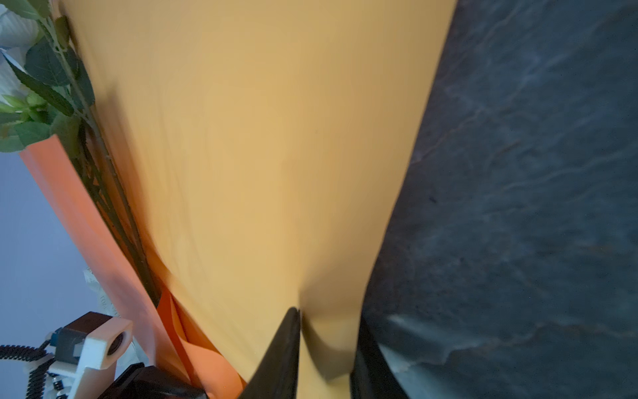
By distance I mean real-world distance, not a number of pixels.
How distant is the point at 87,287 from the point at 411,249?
87.2 centimetres

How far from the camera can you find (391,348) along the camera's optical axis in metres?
0.09

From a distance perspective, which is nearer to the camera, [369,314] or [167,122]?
[369,314]

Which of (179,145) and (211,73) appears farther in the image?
(179,145)

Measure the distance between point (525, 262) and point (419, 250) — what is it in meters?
0.03

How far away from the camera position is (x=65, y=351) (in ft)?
0.65

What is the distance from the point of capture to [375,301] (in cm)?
8.8

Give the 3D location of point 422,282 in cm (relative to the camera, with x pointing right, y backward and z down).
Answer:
(3.4, -7.5, 2.8)

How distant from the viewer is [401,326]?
0.277 feet

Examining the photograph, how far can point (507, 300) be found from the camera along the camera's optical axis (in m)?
0.06

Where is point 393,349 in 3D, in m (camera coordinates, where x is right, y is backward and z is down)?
(0.028, -0.089, 0.058)

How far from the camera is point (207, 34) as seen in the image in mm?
78

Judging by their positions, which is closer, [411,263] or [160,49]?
[411,263]

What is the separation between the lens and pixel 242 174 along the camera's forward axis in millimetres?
88

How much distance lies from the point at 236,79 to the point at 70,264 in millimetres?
843

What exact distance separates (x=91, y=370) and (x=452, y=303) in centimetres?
31.4

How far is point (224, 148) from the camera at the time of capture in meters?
0.09
